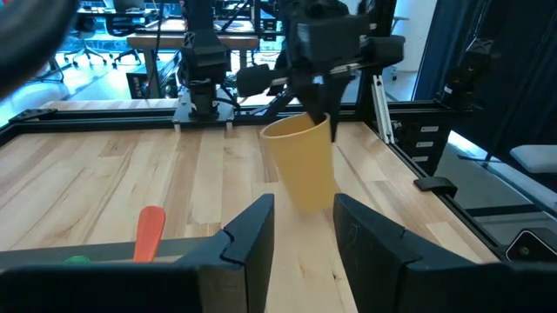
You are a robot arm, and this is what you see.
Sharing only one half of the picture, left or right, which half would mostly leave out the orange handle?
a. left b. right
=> b
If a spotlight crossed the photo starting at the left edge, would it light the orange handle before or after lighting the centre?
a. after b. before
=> b
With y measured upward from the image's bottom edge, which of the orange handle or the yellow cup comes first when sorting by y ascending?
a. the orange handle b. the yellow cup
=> a
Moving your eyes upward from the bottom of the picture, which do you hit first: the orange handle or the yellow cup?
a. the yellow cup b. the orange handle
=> b
